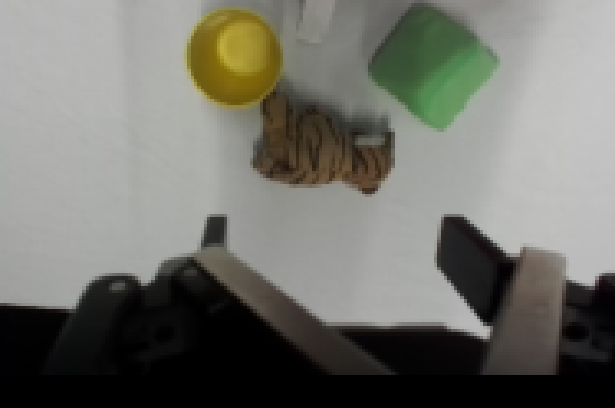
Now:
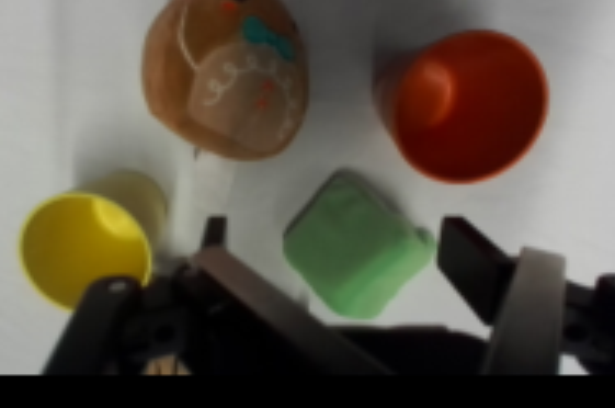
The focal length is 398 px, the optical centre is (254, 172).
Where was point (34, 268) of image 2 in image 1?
[192, 73]
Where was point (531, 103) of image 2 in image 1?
out of view
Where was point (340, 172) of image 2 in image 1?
[417, 4]
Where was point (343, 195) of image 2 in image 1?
[422, 18]
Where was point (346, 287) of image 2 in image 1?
[426, 88]
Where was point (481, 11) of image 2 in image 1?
out of view
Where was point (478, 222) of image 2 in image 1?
[535, 41]
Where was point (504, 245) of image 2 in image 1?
[558, 61]
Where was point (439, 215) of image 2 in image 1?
[501, 37]
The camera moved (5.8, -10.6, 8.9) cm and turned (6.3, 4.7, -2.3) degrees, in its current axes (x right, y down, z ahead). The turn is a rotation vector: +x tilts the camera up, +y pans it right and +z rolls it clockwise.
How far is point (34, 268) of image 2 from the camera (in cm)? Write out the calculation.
Match in image 1: (192, 73)
Lens distortion: small
With the camera's turn undone = (192, 73) rotated by (-6.3, -4.7, 2.3) degrees = (163, 114)
Parallax in y = 114 − 268 = -154 px
Pixels from centre = 114 − 172 = -58 px
Depth = (focal length × move down − pixels from centre × move ahead) / parallax = (398 × (-10.6) − (-58) × 8.9) / (-154) = (-4218.8 − (-516.2)) / (-154) = -3702.6 / (-154) = 24.0 cm
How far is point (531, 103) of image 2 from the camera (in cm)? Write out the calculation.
Match in image 1: out of view, so can't triangulate
Estimated depth ≈ 21.1 cm
